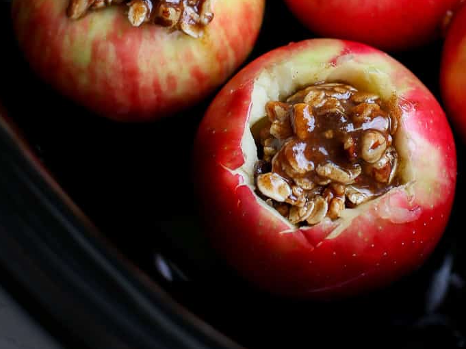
Query: To grasp the cored apple at <324, 169>, what opening width is needed, in cm? Tell me briefly.
Result: Looks like 7.7 centimetres.
Query: Give the depth of the cored apple at <324, 169> relative to the camera. (Unit: cm) Tell me briefly.
Result: 41.8 centimetres.
